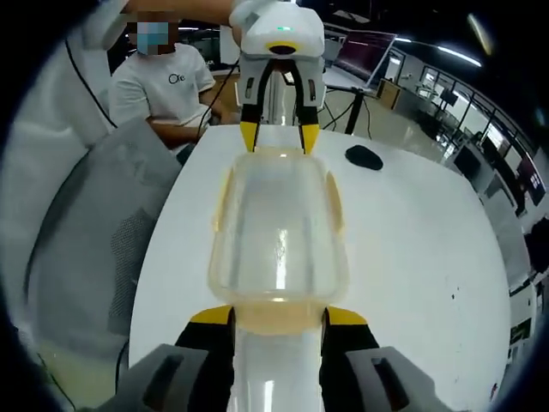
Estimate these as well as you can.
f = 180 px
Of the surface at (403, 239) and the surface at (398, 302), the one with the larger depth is the surface at (403, 239).
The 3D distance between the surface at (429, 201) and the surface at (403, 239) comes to 201 mm.
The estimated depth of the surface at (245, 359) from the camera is 175 mm.
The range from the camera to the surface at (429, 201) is 356 mm.
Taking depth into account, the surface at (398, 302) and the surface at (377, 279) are 59 mm apart.
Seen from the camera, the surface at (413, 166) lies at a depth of 441 mm.
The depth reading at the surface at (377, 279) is 242 mm.
